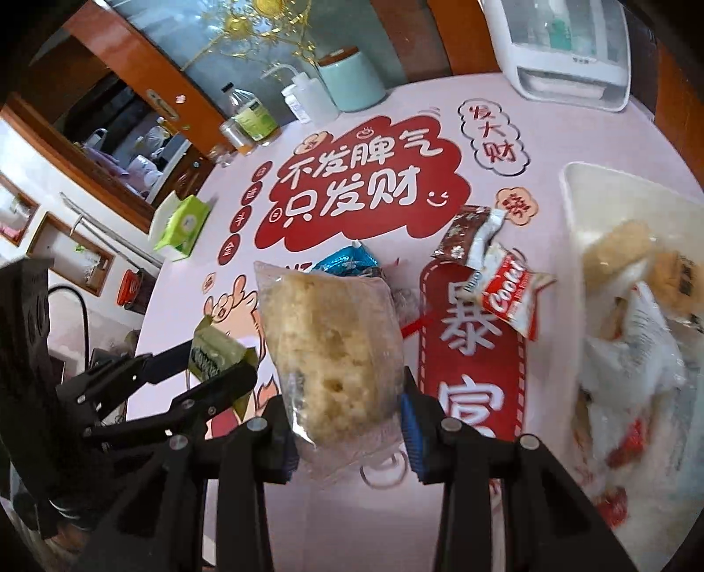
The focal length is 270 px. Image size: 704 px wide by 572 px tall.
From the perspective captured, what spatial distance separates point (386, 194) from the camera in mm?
319

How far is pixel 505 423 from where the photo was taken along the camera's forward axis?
0.174m

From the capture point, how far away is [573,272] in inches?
7.38

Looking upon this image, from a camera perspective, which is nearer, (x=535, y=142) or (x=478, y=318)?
(x=478, y=318)

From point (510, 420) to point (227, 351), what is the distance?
8.29 inches

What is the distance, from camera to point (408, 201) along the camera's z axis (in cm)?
29.9

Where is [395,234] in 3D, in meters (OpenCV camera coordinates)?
(0.048, -0.076, 0.289)

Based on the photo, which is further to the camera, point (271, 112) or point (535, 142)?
point (271, 112)

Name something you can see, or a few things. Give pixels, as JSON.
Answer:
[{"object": "clear-wrapped cake", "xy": [334, 352]}, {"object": "clear tub", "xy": [637, 308]}]

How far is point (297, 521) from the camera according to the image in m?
0.204

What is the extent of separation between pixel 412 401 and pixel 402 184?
295 millimetres

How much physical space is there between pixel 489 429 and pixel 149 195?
1.588 metres

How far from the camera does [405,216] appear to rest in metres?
0.293

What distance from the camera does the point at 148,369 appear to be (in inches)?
5.26

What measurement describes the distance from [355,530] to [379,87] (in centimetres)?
68.3

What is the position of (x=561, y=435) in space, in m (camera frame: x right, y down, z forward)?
(0.167, 0.106, 0.146)

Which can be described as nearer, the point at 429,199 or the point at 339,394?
the point at 339,394

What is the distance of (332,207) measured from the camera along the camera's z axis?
350mm
